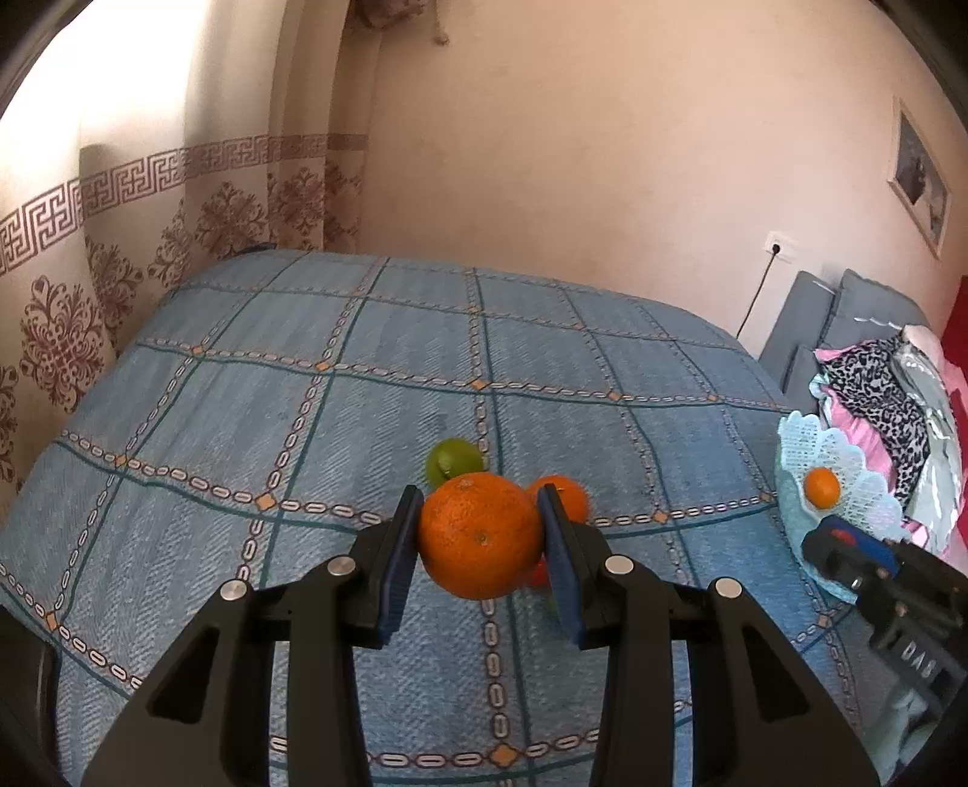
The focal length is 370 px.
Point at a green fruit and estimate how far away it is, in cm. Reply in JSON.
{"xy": [452, 457], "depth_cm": 20.8}
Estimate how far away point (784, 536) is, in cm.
21.6
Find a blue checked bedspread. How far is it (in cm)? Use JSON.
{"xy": [273, 408], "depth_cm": 23.5}
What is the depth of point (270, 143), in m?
0.432
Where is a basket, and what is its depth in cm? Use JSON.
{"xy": [798, 433], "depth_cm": 26.0}
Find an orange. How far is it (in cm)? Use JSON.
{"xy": [478, 531], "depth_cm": 9.8}
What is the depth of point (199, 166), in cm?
35.0
